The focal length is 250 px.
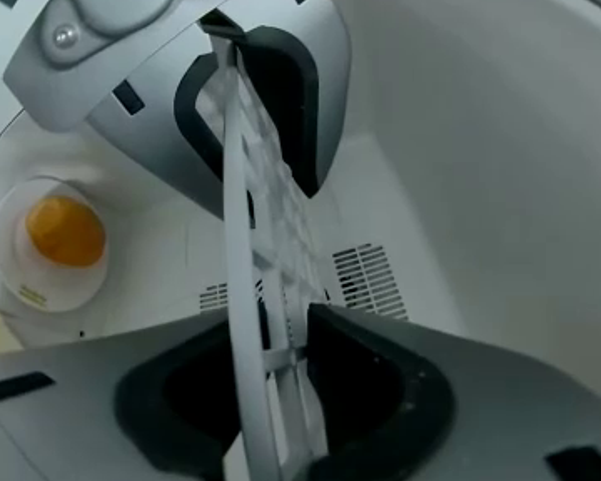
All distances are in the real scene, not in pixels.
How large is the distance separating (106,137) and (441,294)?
0.241 metres

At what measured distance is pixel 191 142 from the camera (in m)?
0.083

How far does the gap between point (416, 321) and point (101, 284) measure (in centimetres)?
35.5

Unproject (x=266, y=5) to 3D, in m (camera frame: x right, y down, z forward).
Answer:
(-0.011, -0.075, 0.059)

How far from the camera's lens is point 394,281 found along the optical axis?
21.9 centimetres

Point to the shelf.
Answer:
[261,261]

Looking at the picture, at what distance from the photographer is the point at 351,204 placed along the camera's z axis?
252 millimetres

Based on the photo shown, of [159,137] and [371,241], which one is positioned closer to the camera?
[159,137]

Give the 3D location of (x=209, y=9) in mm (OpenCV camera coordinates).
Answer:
(-27, -66, 51)

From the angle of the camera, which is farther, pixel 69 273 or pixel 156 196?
pixel 156 196

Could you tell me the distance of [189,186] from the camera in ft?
0.314

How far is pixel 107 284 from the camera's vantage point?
0.300 m

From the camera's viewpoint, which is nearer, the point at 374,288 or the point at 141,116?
the point at 141,116

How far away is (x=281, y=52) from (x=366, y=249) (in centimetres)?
19.0

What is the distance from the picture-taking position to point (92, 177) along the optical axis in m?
0.250

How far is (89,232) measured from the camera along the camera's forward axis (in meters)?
0.226

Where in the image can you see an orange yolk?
(57, 239)

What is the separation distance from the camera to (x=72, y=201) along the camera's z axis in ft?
0.690

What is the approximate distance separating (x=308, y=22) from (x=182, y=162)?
7.1 cm
